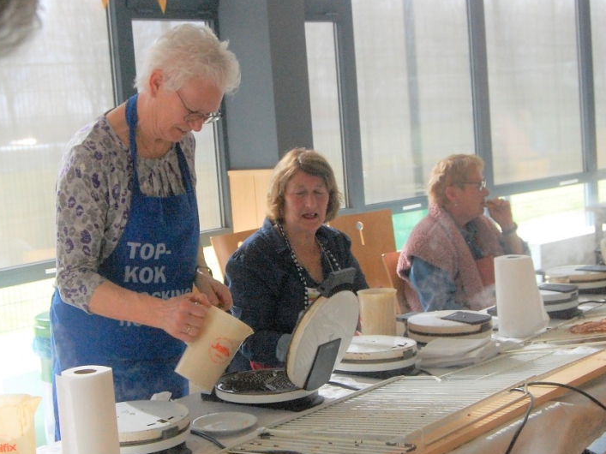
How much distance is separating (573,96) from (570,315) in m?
4.97

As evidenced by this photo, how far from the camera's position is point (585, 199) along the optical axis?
720 centimetres

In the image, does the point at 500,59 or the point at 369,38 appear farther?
the point at 500,59

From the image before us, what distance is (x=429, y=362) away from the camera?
6.62 ft

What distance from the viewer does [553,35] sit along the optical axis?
22.5 ft

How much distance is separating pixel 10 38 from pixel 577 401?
155 cm

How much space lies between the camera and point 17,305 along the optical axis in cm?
380

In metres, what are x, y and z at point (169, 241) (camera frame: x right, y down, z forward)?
(-0.30, 0.03, 2.00)

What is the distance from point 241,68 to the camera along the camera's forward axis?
4475 mm

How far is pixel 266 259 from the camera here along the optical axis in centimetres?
253

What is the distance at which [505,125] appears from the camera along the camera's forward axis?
20.9 feet

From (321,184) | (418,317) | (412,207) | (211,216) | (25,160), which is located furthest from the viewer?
(412,207)

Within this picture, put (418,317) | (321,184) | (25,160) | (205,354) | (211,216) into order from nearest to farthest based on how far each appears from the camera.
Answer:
(205,354), (418,317), (321,184), (25,160), (211,216)

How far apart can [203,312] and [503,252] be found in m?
2.08

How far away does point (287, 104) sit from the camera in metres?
4.41

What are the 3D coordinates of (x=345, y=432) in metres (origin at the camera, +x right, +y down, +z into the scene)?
(0.07, 0.35, 1.52)

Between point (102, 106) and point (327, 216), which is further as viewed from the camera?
point (102, 106)

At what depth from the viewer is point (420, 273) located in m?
3.16

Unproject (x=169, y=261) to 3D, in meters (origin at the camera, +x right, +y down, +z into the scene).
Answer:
(-0.30, 0.08, 2.01)

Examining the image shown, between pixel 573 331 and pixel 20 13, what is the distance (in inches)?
79.3

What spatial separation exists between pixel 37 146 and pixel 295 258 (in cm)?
173

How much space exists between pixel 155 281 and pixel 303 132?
8.58 feet

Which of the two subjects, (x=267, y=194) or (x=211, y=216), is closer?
(x=267, y=194)
